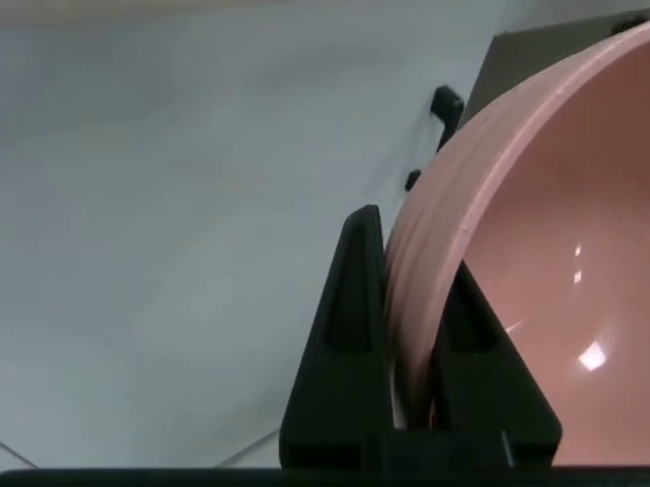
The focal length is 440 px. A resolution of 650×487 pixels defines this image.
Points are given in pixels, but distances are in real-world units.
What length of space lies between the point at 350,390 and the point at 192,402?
44.4cm

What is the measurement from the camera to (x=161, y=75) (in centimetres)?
20.8

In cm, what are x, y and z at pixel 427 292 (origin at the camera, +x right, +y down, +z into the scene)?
(1.8, 0.8, 7.5)

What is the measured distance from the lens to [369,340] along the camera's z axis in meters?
0.08

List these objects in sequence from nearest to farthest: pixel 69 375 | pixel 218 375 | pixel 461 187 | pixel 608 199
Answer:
pixel 461 187 < pixel 608 199 < pixel 69 375 < pixel 218 375

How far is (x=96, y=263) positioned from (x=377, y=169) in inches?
8.11

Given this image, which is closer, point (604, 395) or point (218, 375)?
point (604, 395)

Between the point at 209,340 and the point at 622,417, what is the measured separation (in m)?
0.33

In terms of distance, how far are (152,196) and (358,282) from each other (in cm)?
19.9

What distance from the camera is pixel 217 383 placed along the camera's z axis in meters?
0.46

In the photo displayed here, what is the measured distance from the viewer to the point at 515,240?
0.468 feet

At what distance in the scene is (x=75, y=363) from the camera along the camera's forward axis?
0.32 meters

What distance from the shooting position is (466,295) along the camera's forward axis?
0.08m

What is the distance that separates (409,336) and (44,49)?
0.18 metres

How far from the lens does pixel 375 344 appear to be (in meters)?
0.08

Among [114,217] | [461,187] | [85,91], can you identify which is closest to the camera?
[461,187]

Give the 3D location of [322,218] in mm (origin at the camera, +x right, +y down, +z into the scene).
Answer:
(-1, -20, 360)

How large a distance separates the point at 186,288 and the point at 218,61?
0.567 feet

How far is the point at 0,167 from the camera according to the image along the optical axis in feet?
0.66

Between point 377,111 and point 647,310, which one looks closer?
point 647,310

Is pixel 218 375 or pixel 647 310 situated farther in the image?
pixel 218 375

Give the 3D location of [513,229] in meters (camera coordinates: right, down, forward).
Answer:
(0.062, -0.005, 0.141)

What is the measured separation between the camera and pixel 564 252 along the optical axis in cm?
14.9
